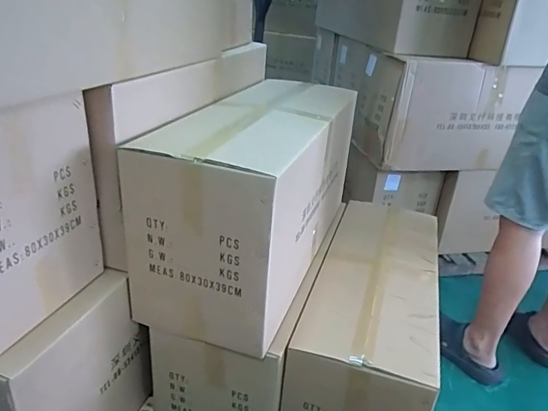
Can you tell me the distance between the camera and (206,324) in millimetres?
903

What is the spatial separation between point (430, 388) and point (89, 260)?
0.71m

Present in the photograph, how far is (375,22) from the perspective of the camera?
160.3 cm

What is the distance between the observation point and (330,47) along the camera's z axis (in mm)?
1944

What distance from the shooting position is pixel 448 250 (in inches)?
70.59

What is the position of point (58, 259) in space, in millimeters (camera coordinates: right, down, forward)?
(-384, 96, 794)

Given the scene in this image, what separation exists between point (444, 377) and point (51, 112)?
128.8cm

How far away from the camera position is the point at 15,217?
0.69m

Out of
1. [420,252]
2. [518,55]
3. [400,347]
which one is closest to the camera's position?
[400,347]

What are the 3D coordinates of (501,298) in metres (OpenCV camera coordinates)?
(0.647, 0.265, 1.269)

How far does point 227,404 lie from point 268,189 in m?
0.54

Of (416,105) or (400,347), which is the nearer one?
(400,347)

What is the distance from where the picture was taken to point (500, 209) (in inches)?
45.97

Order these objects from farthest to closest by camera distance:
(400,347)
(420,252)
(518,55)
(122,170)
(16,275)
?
1. (518,55)
2. (420,252)
3. (400,347)
4. (122,170)
5. (16,275)

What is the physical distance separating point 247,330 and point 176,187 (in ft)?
1.01

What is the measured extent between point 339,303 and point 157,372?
0.45 metres

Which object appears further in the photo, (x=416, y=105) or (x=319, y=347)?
(x=416, y=105)

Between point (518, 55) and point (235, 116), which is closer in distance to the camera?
point (235, 116)

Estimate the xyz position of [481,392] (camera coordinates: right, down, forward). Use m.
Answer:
(0.623, 0.560, 1.338)

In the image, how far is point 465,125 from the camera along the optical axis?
5.080 ft

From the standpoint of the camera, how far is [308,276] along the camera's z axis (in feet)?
3.76

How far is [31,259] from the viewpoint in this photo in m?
0.73

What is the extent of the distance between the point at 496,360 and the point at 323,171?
84.1 cm
